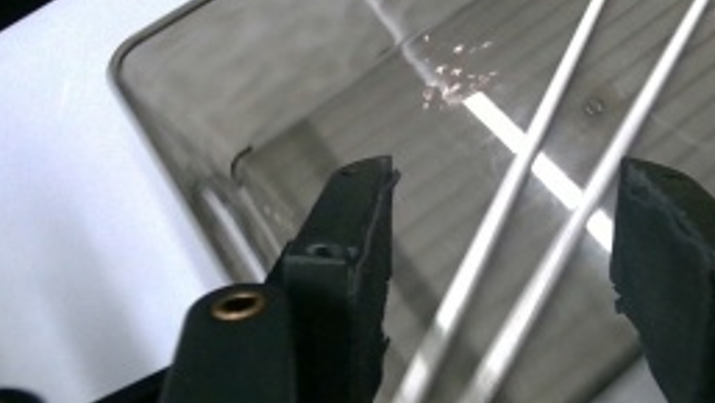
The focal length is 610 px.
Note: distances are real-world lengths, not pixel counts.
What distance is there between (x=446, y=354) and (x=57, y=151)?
0.196 m

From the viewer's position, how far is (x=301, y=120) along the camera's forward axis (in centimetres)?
25.4

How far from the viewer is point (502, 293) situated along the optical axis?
207 mm

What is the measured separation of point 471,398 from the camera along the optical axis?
0.198 metres

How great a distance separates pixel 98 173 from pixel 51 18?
10.0 cm

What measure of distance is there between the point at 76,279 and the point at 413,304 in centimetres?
13.8

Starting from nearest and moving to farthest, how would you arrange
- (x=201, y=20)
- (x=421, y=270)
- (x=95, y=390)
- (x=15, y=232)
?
(x=201, y=20)
(x=421, y=270)
(x=95, y=390)
(x=15, y=232)

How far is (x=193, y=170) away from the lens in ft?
0.620

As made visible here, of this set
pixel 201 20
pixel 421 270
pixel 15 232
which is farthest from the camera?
pixel 15 232

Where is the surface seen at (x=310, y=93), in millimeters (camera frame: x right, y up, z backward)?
(-18, 44, -247)

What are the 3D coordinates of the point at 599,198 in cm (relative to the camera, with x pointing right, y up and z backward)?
(8.7, 0.1, -20.9)

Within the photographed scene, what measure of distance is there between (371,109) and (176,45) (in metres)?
0.082

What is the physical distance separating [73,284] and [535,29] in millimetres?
212

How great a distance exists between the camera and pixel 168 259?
251 millimetres

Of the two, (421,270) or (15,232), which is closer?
(421,270)

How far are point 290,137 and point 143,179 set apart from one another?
66 millimetres

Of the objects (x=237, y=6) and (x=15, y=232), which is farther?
(x=15, y=232)

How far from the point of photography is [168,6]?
0.302m

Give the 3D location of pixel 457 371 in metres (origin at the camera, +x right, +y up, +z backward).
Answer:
(0.034, -0.056, -0.202)

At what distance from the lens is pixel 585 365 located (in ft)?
0.627

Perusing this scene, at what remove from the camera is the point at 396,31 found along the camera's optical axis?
0.805 ft

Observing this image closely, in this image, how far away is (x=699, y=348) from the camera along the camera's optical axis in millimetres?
68

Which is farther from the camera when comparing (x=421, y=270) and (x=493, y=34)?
(x=493, y=34)
